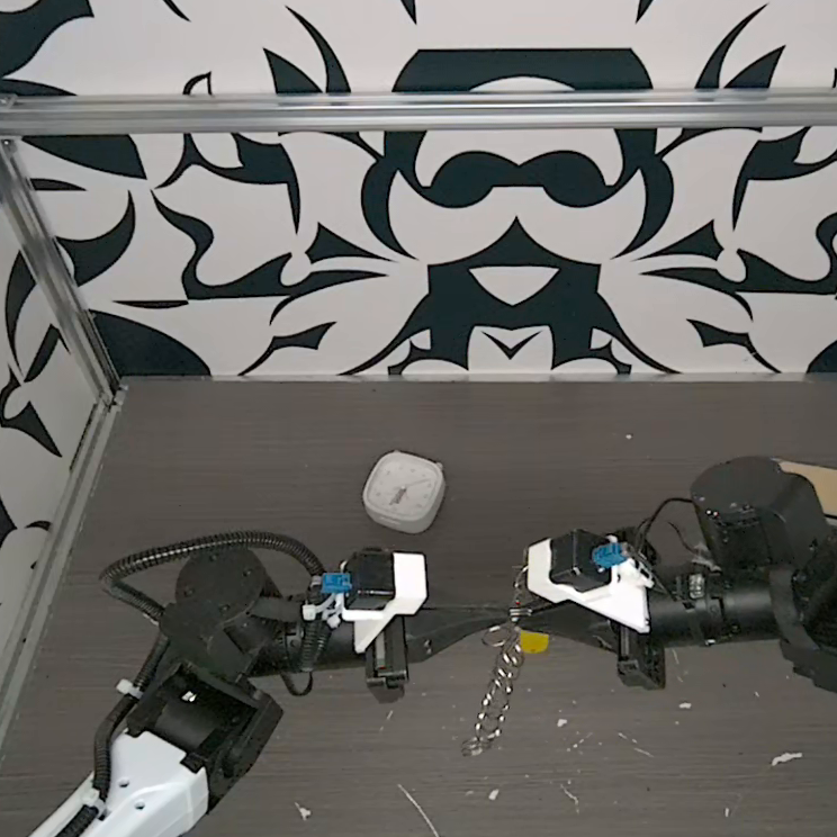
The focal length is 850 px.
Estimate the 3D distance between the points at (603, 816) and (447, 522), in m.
0.397
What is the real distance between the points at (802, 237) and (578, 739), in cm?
69.5
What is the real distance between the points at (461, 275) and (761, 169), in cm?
39.2
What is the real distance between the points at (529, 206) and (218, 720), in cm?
73.8
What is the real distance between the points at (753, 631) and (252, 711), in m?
0.337
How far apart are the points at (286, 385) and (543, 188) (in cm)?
45.9
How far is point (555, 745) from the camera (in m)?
0.901
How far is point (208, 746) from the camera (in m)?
0.548
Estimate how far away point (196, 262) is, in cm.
112.2
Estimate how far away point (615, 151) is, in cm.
100.9
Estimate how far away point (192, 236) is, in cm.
109.2
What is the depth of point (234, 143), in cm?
99.1
